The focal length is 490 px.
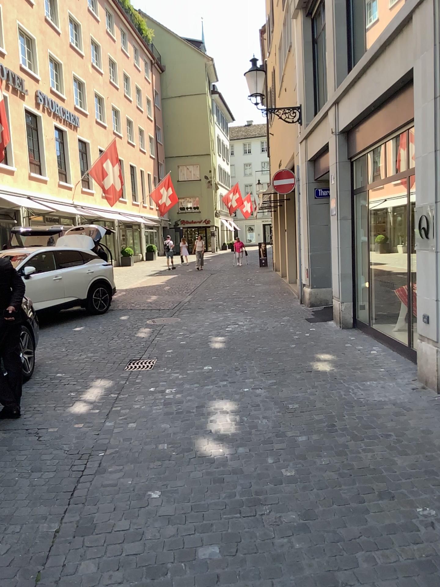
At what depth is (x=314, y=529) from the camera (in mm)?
2609

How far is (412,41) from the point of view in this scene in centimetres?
455

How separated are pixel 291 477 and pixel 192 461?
29.5 inches

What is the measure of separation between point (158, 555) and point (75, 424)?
2091 millimetres

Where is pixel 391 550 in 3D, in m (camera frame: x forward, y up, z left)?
(2.39, -1.27, -0.84)

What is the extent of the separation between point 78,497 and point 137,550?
0.74 m

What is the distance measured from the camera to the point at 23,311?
4945 millimetres

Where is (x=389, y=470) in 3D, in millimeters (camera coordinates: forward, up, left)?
(3180, -1160, -1098)

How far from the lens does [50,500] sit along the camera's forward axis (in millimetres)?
3109

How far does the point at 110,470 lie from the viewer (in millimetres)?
3475

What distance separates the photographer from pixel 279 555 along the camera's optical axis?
2.43 m

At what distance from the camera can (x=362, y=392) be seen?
471 centimetres

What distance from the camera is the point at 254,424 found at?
4.14 meters

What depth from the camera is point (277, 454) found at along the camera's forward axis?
11.6ft

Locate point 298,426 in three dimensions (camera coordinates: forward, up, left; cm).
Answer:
(402, -111, -63)
